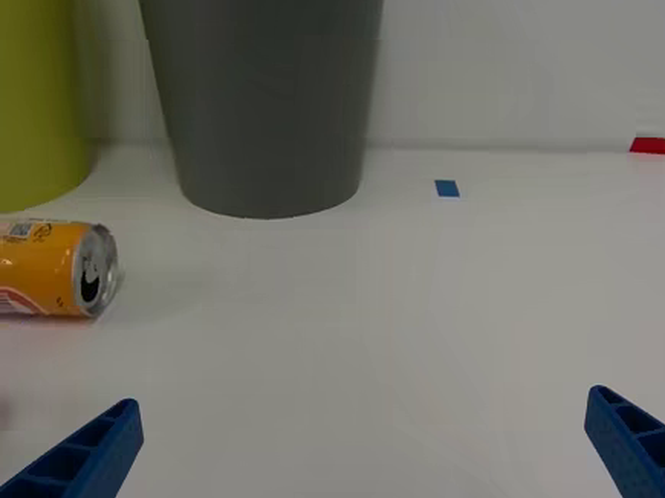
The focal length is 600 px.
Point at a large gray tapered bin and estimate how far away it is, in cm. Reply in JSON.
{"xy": [260, 32], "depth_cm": 39.1}
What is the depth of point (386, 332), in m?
0.341
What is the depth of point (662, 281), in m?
0.404
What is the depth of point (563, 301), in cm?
37.8
